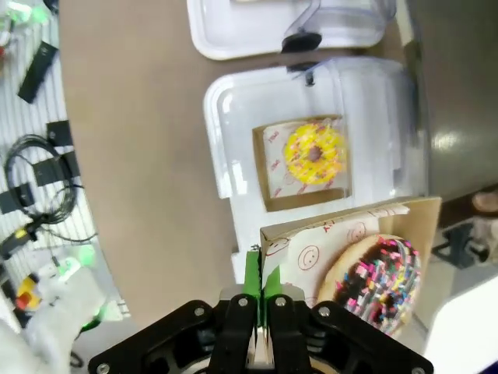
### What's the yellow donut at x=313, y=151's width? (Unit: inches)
3.6in

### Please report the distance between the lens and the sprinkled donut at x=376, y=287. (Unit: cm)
15.9cm

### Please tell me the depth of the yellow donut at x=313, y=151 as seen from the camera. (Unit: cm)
41.1cm

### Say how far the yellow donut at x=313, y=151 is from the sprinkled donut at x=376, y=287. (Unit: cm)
28.0cm

